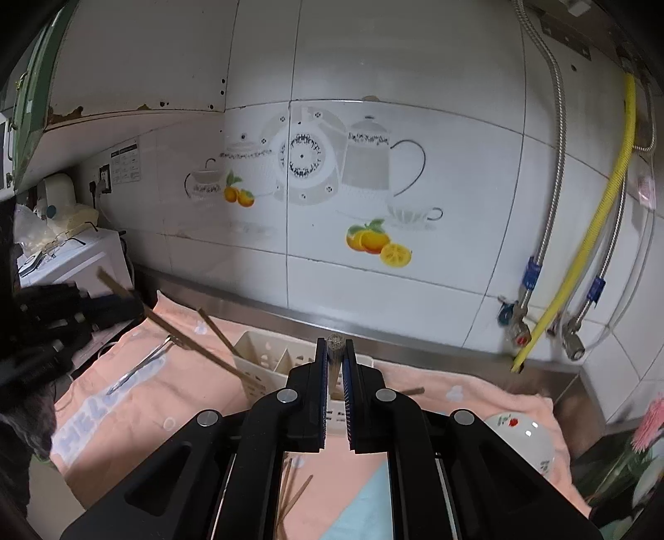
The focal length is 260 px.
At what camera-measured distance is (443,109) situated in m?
0.248

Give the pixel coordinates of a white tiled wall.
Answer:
(374, 62)

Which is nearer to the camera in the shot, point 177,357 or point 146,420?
point 146,420

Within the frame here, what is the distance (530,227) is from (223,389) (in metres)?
0.576

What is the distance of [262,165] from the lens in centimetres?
35.9

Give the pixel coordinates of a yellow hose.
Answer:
(594,232)

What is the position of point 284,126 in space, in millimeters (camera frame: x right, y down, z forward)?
(-68, -227, 320)

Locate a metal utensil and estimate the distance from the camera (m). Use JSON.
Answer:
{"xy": [142, 364], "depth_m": 0.413}

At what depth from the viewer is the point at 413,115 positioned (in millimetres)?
265

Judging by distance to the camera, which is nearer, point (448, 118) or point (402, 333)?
point (448, 118)

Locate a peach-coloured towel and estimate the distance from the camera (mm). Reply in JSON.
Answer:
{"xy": [477, 386], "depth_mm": 379}

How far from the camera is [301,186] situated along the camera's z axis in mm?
358

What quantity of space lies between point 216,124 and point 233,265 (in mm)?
268

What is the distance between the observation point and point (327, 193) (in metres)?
0.352

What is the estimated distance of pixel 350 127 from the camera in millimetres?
297

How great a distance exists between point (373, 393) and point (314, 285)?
1.161 ft

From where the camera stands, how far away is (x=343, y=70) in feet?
0.846

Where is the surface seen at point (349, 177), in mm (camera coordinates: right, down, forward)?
(25, -146, 332)

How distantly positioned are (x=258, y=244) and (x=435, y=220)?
0.289 metres

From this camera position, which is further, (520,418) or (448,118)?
(520,418)

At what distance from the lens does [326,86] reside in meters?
0.276
